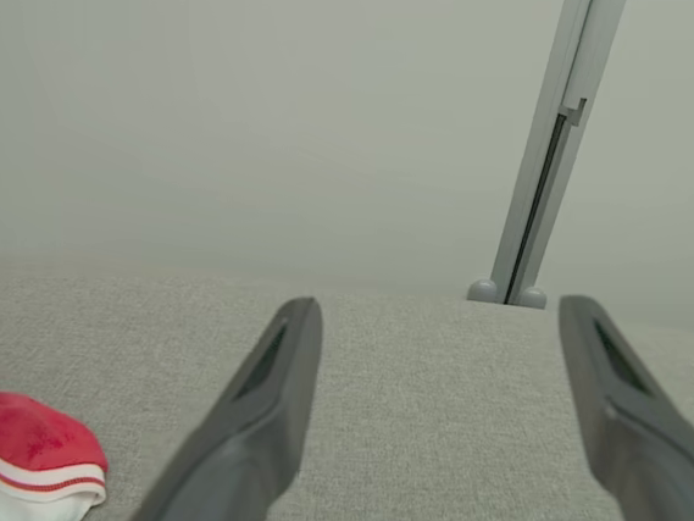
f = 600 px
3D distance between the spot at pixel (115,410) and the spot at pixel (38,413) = 1.5 in
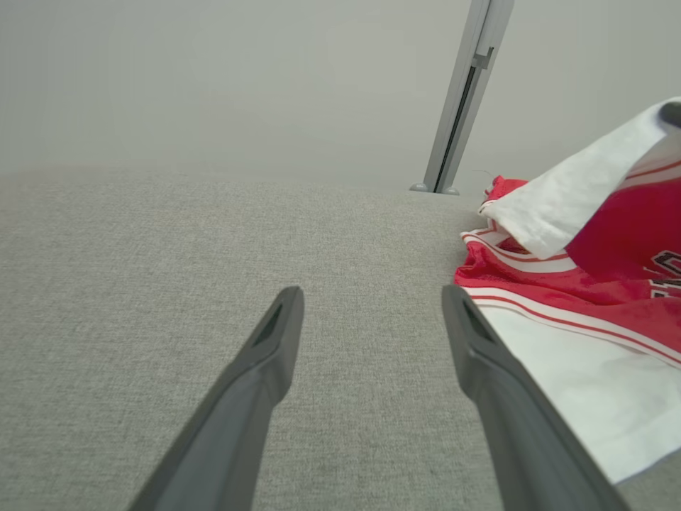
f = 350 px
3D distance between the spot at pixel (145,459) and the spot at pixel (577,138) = 33.0 in
